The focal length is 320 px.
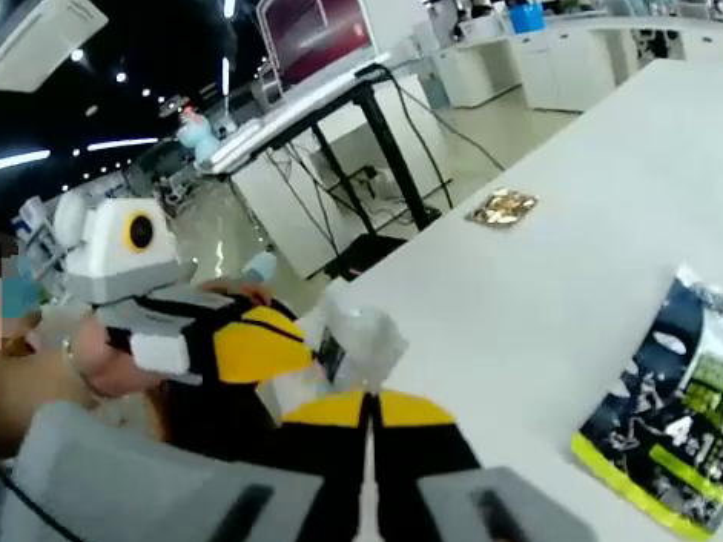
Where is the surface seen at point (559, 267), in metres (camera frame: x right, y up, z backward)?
(0.157, 0.000, -0.222)

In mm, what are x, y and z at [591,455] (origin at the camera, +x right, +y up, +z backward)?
(117, -98, -113)

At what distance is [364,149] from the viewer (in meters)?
1.963

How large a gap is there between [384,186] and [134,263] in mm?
1939

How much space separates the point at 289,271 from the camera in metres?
2.184

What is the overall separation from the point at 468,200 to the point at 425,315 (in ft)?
0.570

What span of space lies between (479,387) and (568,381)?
0.058 metres

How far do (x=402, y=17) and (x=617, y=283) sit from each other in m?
4.484

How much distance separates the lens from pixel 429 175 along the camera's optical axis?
1975mm

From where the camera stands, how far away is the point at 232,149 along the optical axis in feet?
0.944

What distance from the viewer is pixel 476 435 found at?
163 mm

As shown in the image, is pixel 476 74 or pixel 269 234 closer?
pixel 269 234

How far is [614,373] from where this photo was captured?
14.0 centimetres

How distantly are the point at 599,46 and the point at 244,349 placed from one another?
9.440ft

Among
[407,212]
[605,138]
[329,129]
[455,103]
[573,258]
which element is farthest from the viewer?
[455,103]

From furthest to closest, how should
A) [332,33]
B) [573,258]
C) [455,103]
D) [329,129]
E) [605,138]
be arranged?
[455,103], [329,129], [332,33], [605,138], [573,258]

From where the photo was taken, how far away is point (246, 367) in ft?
0.471

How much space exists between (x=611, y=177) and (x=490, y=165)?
75.18 inches

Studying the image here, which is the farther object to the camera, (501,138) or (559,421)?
(501,138)

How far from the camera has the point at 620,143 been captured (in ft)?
0.962

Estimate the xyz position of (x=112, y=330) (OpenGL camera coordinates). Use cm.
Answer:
(-14.2, -3.7, -14.1)

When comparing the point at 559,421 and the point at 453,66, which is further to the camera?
the point at 453,66

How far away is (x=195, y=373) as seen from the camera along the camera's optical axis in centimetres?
14.5
